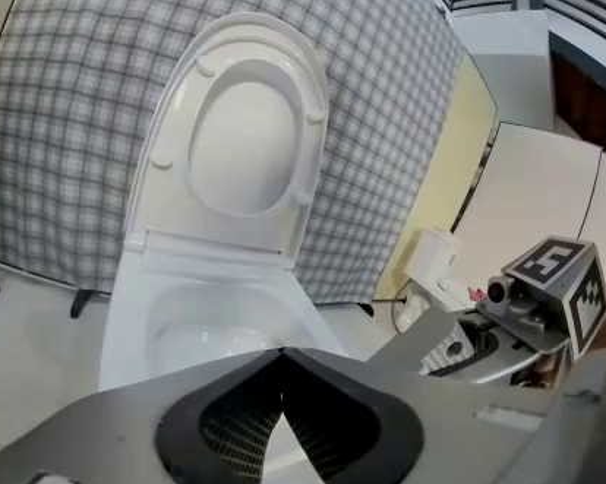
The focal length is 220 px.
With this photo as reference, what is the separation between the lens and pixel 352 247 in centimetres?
110.2

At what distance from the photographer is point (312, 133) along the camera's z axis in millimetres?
457

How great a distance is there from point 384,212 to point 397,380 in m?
1.120

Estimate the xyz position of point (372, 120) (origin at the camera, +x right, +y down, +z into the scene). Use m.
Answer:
(0.293, -0.487, 0.823)

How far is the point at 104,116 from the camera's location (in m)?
0.410

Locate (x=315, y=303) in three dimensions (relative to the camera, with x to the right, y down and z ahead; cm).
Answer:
(7.0, 32.8, 116.7)

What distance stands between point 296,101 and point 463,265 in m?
1.737

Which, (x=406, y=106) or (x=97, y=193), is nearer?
(x=97, y=193)

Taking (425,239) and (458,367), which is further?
(425,239)

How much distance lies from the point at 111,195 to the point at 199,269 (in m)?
0.448

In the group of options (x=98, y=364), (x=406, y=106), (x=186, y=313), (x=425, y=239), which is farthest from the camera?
(x=425, y=239)

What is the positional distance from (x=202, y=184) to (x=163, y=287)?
8.73 inches

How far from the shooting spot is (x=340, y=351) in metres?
0.353

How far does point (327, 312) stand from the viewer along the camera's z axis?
48.67 inches

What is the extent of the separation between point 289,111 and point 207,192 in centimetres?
26.4

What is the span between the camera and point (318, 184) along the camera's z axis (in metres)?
0.836

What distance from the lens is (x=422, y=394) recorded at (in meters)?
0.059

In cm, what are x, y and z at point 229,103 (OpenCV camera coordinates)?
(-14.6, -29.1, 39.3)

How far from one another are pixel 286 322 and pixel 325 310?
34.73 inches

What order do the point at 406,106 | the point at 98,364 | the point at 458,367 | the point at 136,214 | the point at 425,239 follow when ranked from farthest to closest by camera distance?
1. the point at 425,239
2. the point at 406,106
3. the point at 98,364
4. the point at 136,214
5. the point at 458,367

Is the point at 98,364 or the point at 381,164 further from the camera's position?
the point at 381,164

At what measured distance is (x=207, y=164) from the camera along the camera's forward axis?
0.409 m

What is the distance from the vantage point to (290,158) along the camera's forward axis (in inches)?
19.80
